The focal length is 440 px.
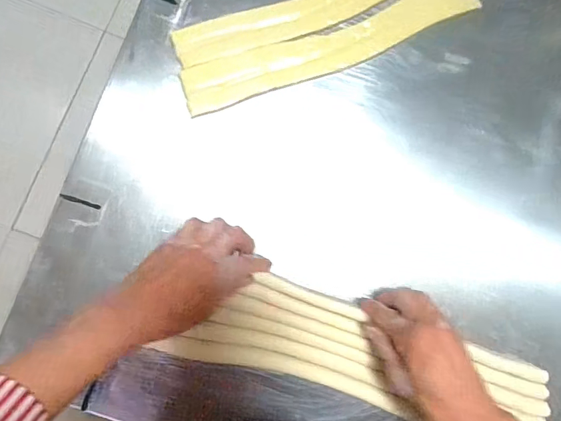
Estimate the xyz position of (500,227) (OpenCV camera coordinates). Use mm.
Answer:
(251, 19, 498)

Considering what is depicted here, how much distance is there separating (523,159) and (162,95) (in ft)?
1.325

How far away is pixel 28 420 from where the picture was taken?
0.288 metres

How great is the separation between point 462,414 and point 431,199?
23.2 cm

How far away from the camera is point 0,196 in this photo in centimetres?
61.0

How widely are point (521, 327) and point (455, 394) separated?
179mm

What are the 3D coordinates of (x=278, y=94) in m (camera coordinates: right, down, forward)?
(-0.002, -0.126, 0.472)

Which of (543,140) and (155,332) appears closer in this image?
(155,332)

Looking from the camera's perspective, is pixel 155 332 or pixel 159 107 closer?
pixel 155 332

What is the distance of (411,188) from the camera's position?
502 mm

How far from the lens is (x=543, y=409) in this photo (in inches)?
17.56

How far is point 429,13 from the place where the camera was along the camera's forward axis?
1.589 ft

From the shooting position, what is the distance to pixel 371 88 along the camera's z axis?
0.486m

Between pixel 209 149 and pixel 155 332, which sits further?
pixel 209 149

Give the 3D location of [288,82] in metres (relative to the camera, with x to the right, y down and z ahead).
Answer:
(0.009, -0.139, 0.471)

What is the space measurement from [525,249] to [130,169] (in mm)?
440

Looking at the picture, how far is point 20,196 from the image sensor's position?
63.3 centimetres

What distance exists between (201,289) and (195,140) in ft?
0.530

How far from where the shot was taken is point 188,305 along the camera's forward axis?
14.92 inches

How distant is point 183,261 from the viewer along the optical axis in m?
0.381

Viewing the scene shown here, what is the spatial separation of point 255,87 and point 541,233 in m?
0.358
